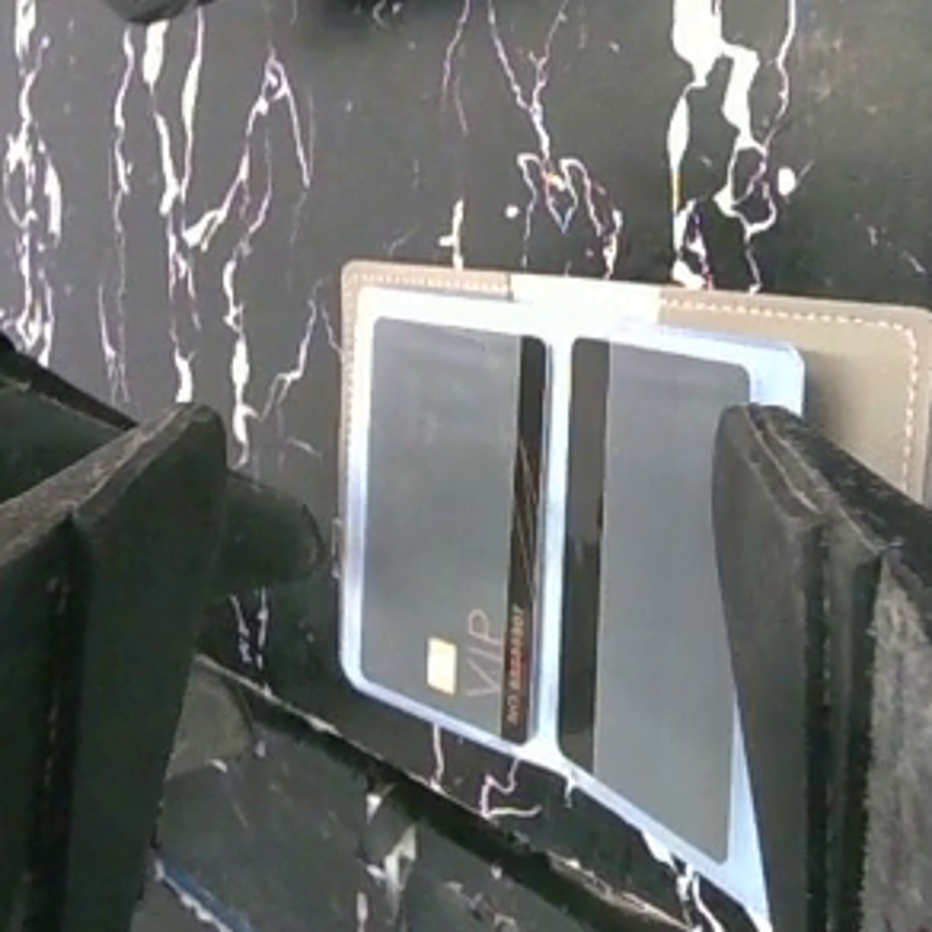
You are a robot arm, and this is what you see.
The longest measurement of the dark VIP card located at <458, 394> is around 84 mm.
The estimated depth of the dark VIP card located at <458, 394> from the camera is 270 mm.
